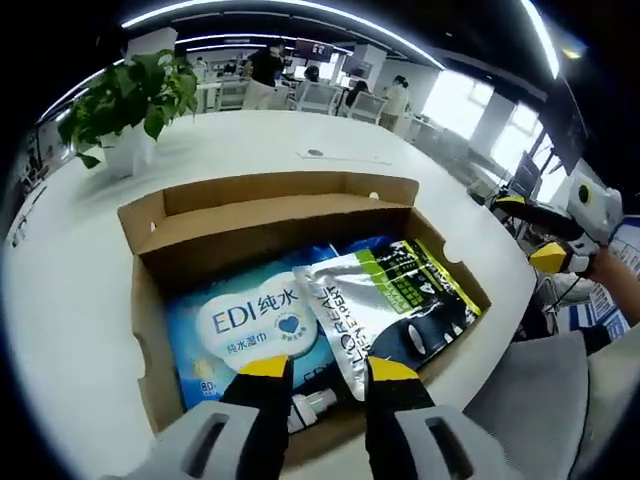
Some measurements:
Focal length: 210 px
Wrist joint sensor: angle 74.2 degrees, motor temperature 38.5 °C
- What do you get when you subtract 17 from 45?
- Subtracting 17 from 45 gives 28.
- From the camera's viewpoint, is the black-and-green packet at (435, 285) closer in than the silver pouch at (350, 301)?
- Nope
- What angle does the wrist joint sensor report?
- The wrist joint sensor reports an angle of 74.2 degrees.
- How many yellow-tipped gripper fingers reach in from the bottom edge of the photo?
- Two yellow-tipped fingers reach in from the bottom edge.
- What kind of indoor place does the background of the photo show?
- An open-plan office
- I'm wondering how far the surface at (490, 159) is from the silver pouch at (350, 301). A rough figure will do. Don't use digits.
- Four hundred seventy-seven centimetres
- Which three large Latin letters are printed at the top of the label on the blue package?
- EDI
